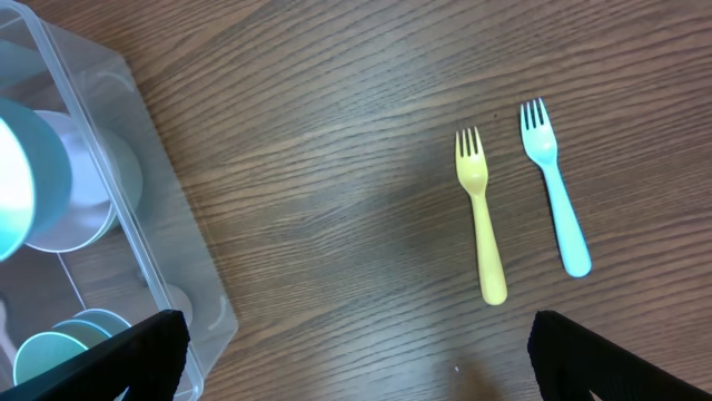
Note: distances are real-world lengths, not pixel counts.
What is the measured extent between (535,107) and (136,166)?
333 millimetres

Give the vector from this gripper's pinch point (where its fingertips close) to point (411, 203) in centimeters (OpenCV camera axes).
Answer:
(5.3, -3.1, 23.3)

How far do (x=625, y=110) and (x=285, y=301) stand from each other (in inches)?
13.59

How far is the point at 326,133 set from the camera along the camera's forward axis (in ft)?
1.07

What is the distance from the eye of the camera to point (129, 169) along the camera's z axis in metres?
0.28

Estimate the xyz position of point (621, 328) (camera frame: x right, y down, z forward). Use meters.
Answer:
(0.241, 0.116, 0.321)

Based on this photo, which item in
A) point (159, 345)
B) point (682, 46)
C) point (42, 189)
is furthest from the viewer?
point (682, 46)

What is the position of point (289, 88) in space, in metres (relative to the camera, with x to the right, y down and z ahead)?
(-0.057, -0.099, 0.325)

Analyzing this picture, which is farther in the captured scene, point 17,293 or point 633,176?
point 17,293

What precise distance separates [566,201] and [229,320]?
1.074 feet

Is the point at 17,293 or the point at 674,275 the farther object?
the point at 17,293

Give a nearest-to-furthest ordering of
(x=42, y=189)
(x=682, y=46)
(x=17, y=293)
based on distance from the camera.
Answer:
(x=42, y=189)
(x=682, y=46)
(x=17, y=293)

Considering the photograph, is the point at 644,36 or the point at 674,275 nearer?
the point at 644,36

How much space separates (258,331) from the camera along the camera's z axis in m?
0.37

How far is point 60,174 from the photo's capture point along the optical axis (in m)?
0.25

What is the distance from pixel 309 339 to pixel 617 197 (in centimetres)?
30.9

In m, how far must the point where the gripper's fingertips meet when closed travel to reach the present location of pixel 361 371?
0.30

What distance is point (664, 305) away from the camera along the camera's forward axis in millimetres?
313

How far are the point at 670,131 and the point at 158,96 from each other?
0.45 metres

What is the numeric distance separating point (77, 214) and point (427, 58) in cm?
31.8

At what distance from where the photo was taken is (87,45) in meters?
0.29

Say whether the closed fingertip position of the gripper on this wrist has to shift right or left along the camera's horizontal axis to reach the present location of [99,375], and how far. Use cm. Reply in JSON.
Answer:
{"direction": "left", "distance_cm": 4.6}

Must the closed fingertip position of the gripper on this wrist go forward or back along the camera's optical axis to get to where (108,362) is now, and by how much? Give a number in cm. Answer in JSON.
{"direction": "back", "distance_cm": 2.8}

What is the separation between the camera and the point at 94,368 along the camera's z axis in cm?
6.4

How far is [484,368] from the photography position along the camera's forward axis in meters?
0.34

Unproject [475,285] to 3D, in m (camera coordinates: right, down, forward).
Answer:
(0.113, 0.080, 0.332)

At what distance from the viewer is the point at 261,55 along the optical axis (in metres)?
0.32
